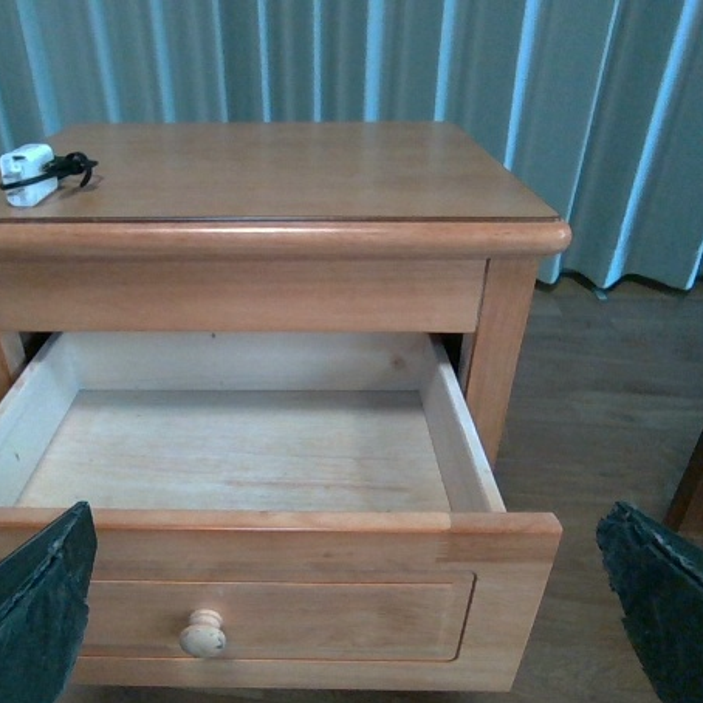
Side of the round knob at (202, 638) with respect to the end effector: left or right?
Left
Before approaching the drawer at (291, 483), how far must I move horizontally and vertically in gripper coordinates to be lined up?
0.2in left and 9.8in down
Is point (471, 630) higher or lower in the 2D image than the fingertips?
Lower
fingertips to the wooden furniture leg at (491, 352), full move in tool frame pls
5.9in right, 6.0in down and 13.9in forward
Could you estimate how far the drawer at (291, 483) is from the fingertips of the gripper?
15.5in
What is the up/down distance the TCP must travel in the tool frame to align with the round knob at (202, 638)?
8.5in down
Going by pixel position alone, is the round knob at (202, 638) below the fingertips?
Yes
